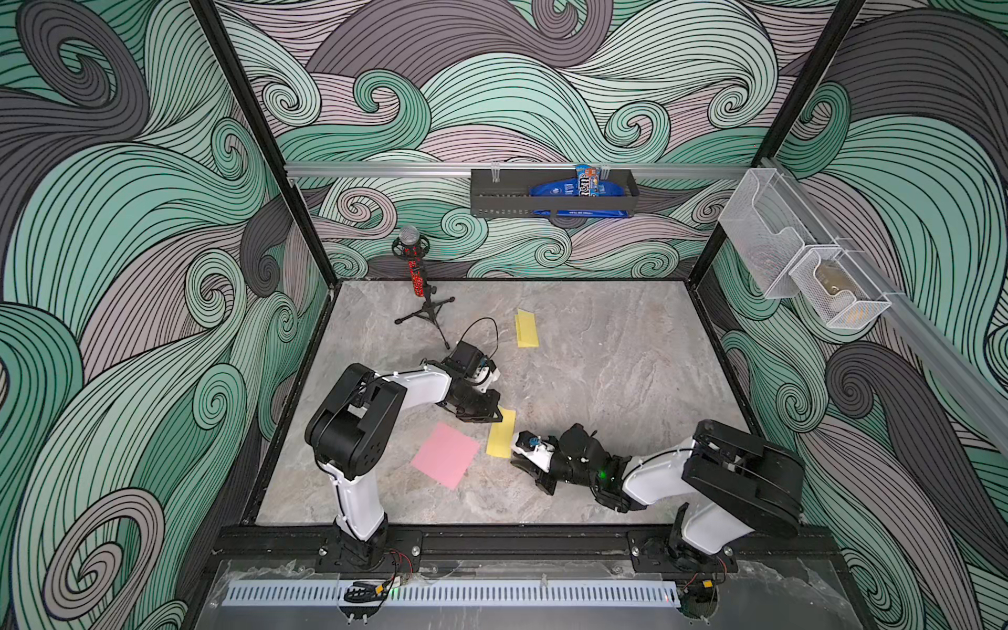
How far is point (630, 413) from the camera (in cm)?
94.3
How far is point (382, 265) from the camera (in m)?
1.263
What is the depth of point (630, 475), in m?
0.630
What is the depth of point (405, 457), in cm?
87.6
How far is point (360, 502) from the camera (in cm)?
56.7
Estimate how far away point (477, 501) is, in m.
0.812
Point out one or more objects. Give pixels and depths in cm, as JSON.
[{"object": "pink square paper", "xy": [448, 451], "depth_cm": 88.5}, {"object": "black base rail", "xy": [439, 540], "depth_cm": 77.4}]
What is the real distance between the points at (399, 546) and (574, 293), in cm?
81.8
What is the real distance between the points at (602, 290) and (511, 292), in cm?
29.1
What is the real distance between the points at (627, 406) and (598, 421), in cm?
8.9
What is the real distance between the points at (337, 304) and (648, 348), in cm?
93.4
